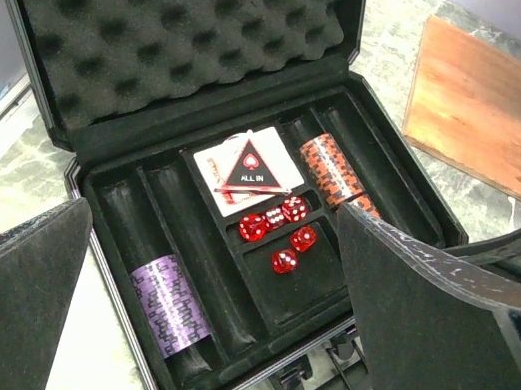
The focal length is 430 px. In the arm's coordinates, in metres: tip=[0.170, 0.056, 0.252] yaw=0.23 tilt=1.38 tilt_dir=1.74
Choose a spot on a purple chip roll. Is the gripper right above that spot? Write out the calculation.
Purple chip roll: pixel (161, 286)
Where the gripper would land: (148, 302)
Offset right in the picture ~ 0.009 m
Offset up in the picture ~ 0.011 m
Picture right, in the arm's axes = (cos(yaw), sin(yaw)) = (cos(0.23), sin(0.23)) = (0.974, 0.228)
Picture up, in the arm's axes = (-sin(yaw), cos(yaw)) = (-0.228, 0.974)
Move = offset right * picture right + offset up * picture up = 0.009 * (0.974, 0.228) + 0.011 * (-0.228, 0.974) = (0.006, 0.013) m
New position = tip + move = (0.170, 0.056) + (0.006, 0.013) = (0.176, 0.069) m
Length of the move = sqrt(0.006**2 + 0.013**2) = 0.014 m
Lined up (within 0.02 m)? 0.014 < 0.02, so yes
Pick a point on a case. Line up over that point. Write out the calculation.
Case: pixel (188, 16)
Where the gripper would land: (148, 302)
Offset right in the picture ~ 0.005 m
Offset up in the picture ~ 0.219 m
Picture right, in the arm's axes = (cos(yaw), sin(yaw)) = (cos(0.23), sin(0.23)) = (0.974, 0.228)
Picture up, in the arm's axes = (-sin(yaw), cos(yaw)) = (-0.228, 0.974)
Move = offset right * picture right + offset up * picture up = 0.005 * (0.974, 0.228) + 0.219 * (-0.228, 0.974) = (-0.045, 0.214) m
New position = tip + move = (0.170, 0.056) + (-0.045, 0.214) = (0.125, 0.270) m
Length of the move = sqrt((-0.045)**2 + 0.214**2) = 0.219 m
Lined up before moving (within 0.02 m)? 0.219 >= 0.02, so no
